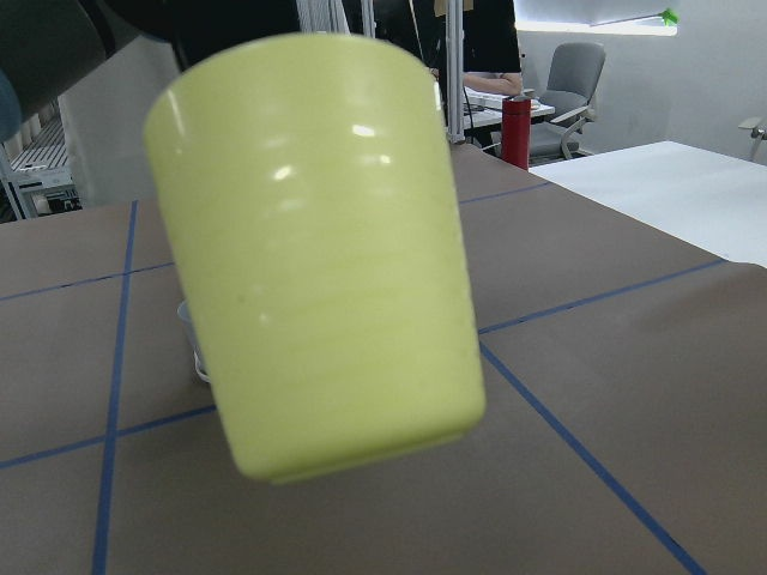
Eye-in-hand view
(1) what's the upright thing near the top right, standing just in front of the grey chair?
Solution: it's a red cylindrical bottle or flask.
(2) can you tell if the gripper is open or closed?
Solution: not clear from this view
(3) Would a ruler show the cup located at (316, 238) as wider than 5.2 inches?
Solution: No
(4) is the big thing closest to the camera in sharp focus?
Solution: no, it looks a bit soft and blurry, with a few shiny highlights on it.
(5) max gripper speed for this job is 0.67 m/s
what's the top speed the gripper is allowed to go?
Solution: 0.67 m/s
